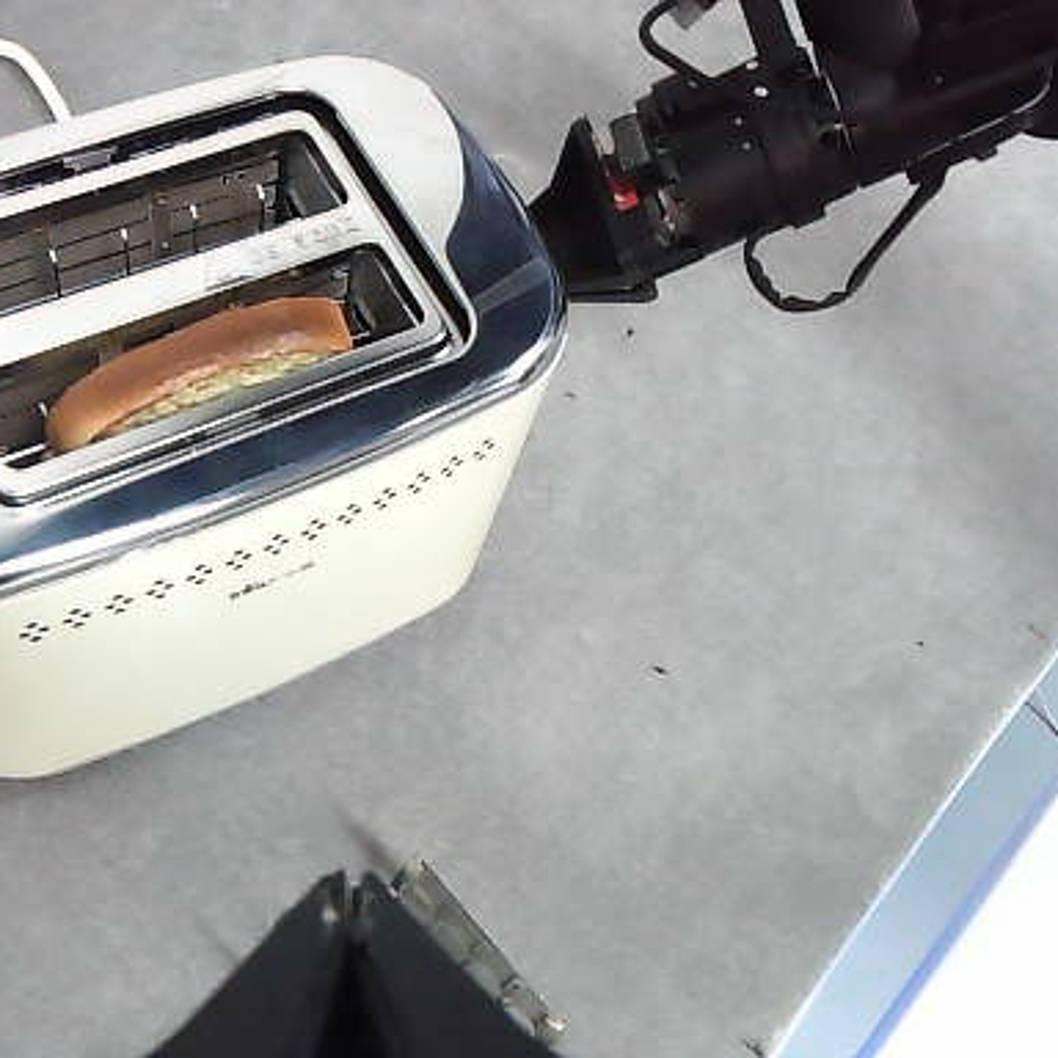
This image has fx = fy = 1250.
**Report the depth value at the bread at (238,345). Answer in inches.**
14.4 in

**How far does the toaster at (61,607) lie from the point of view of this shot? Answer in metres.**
0.366 m

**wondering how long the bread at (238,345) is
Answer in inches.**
3.8 in

